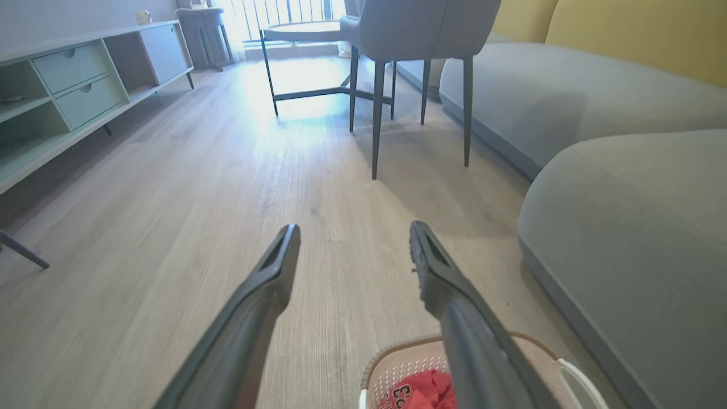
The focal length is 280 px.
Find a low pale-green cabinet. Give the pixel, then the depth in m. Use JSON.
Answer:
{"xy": [68, 90], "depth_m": 1.138}

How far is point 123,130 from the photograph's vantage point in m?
1.66

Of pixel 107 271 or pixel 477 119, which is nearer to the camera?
pixel 107 271

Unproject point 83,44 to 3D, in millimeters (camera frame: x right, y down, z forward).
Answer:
(-1300, -705, 1220)

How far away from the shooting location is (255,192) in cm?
105.0

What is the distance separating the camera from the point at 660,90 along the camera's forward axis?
733mm

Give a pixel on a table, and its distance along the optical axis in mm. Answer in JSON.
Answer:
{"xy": [301, 33], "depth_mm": 1296}

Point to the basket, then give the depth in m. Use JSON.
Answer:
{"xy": [397, 363], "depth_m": 0.422}

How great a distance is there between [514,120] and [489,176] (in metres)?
0.22

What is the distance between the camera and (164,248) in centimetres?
83.2

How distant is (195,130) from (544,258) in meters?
1.77

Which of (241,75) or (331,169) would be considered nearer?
(331,169)

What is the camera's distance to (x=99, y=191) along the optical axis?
1113 millimetres

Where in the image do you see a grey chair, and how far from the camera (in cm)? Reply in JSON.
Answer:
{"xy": [421, 33], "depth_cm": 82.0}

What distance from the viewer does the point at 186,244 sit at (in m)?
0.84

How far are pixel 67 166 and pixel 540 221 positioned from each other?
6.502ft

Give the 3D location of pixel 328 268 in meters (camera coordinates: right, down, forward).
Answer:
(-0.091, 0.195, 0.737)

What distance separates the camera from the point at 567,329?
56.3 cm

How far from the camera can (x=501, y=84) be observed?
3.525ft

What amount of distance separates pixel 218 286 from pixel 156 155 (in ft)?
3.34

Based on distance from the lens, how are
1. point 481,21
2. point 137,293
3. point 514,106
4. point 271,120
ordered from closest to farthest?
point 137,293, point 481,21, point 514,106, point 271,120
